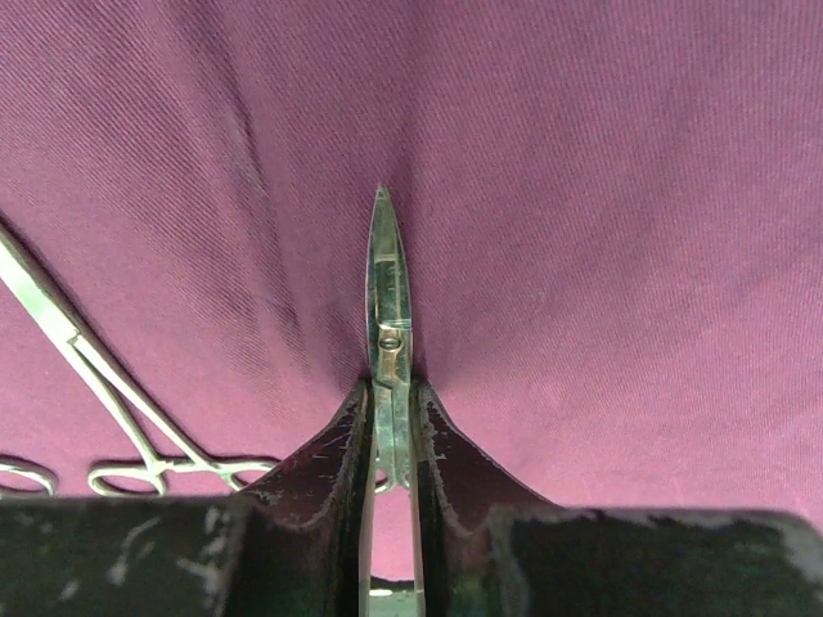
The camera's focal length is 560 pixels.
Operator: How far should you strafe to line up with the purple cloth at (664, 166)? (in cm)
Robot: Right: 4.8 cm.
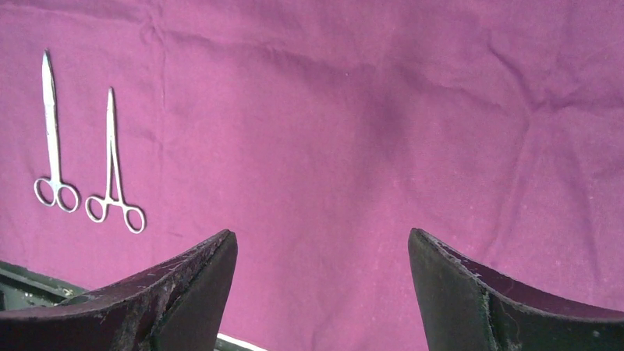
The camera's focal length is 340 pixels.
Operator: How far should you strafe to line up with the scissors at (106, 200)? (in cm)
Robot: Left: 22.4 cm.
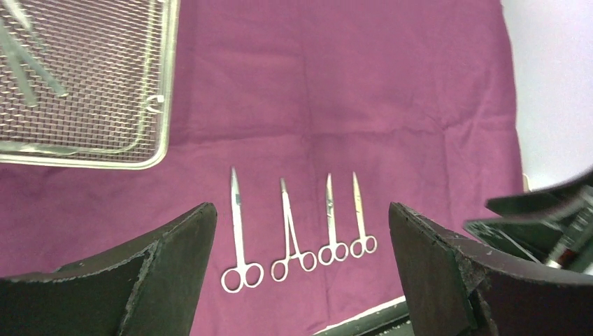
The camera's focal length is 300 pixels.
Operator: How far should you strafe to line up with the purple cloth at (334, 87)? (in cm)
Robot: Right: 5.1 cm.
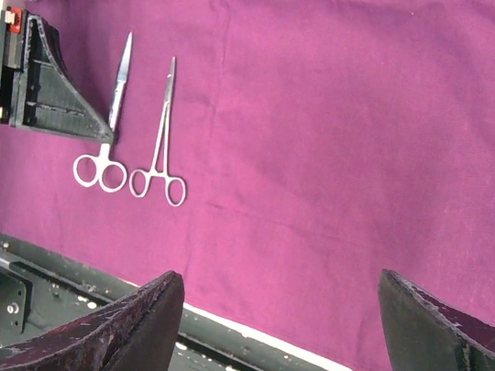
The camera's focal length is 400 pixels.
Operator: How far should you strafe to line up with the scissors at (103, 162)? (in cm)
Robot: Left: 19.4 cm.
